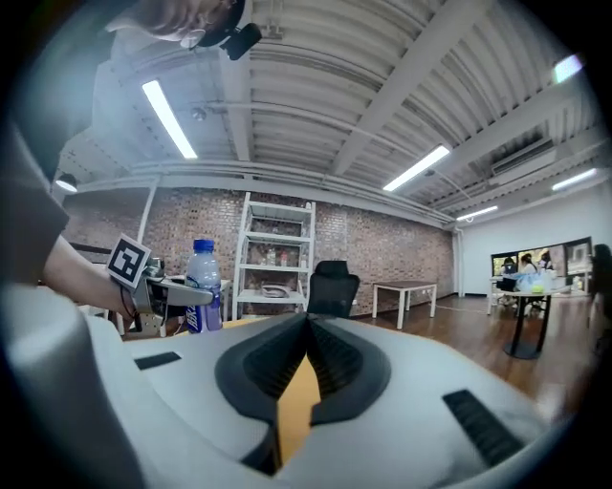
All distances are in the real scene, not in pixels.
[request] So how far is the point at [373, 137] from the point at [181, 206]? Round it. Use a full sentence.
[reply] distance from the point at [373, 137] to the point at [181, 206] is roughly 3.2 m
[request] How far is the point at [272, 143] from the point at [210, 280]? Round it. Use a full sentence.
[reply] The distance of the point at [272, 143] from the point at [210, 280] is about 2.5 m.
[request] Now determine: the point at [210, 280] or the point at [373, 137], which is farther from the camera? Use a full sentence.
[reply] As for the point at [210, 280] and the point at [373, 137], the farther away is the point at [373, 137].
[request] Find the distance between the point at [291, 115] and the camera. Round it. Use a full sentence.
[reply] Relative to the camera, the point at [291, 115] sits at a depth of 1.5 m.
